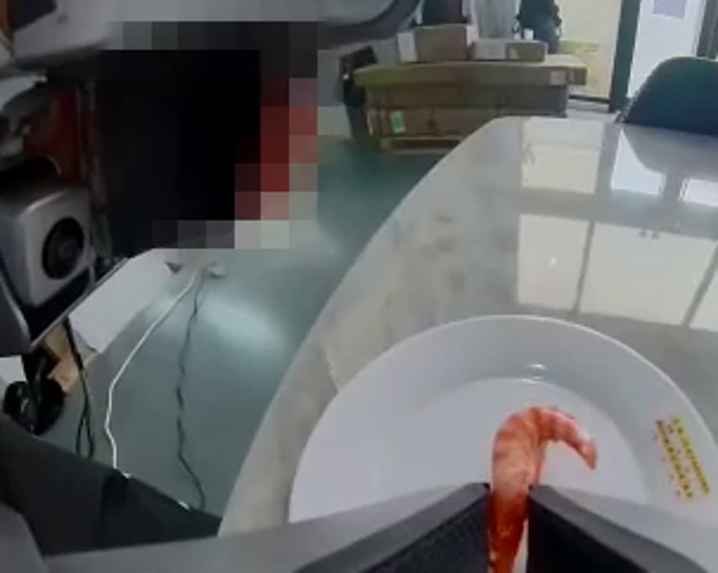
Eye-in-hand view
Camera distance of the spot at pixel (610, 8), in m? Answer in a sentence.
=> The camera sees the spot at pixel (610, 8) at a depth of 2.22 metres.
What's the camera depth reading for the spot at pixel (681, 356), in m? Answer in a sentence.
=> From the lens, the spot at pixel (681, 356) is about 0.12 metres away.
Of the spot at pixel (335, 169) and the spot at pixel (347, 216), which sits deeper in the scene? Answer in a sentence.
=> Of the two, the spot at pixel (335, 169) and the spot at pixel (347, 216), the farther is the spot at pixel (335, 169).
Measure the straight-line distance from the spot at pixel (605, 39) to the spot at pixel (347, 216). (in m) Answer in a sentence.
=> The segment joining the spot at pixel (605, 39) and the spot at pixel (347, 216) has a length of 2.86 metres.
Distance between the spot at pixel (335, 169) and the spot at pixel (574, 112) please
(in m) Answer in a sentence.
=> distance from the spot at pixel (335, 169) to the spot at pixel (574, 112) is roughly 2.26 metres
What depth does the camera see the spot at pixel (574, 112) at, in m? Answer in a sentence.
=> The spot at pixel (574, 112) lies at roughly 2.80 metres from the camera.
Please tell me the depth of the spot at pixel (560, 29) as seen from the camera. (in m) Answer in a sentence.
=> In camera coordinates, the spot at pixel (560, 29) has a depth of 2.47 metres.
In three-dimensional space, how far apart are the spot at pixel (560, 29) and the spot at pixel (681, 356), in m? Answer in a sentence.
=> A string stretched from the spot at pixel (560, 29) to the spot at pixel (681, 356) would measure 3.63 metres.
